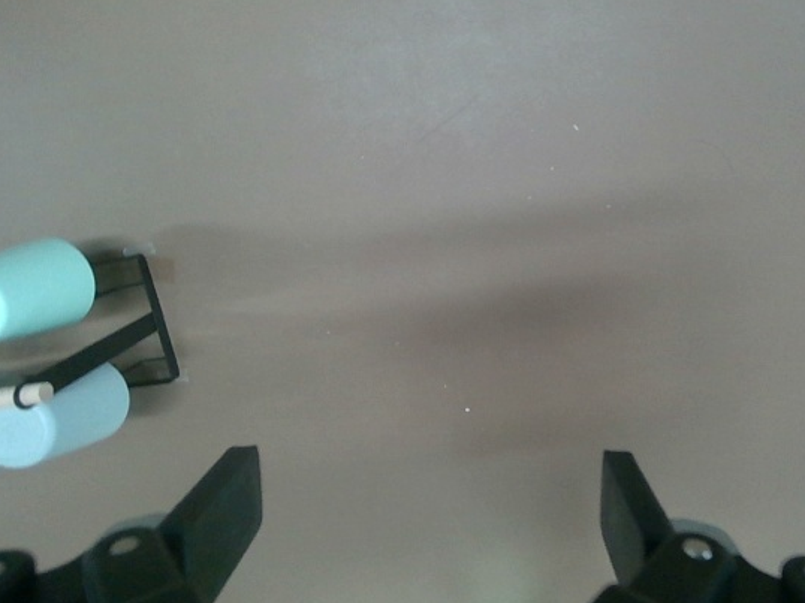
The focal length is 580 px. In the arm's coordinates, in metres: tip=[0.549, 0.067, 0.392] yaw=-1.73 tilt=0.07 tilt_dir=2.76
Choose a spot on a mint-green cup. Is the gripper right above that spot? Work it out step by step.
Mint-green cup: pixel (41, 288)
Spot straight below the gripper: (466, 238)
Gap right in the image ≈ -0.316 m
Gap up in the image ≈ -0.014 m
Image right, in the arm's axes = (cos(yaw), sin(yaw)) = (cos(-1.73), sin(-1.73)) = (-0.159, -0.987)
Image up, in the arm's axes = (-sin(yaw), cos(yaw)) = (0.987, -0.159)
Move = gap right · image right + gap up · image up = -0.316 · (-0.159, -0.987) + (-0.014) · (0.987, -0.159) = (0.036, 0.314) m
Target = tip + move = (0.549, 0.067) + (0.036, 0.314) = (0.585, 0.381) m
Distance to move = √(0.036² + 0.314²) = 0.316 m
Lined up (within 0.02 m)? 0.316 ≥ 0.02, so no
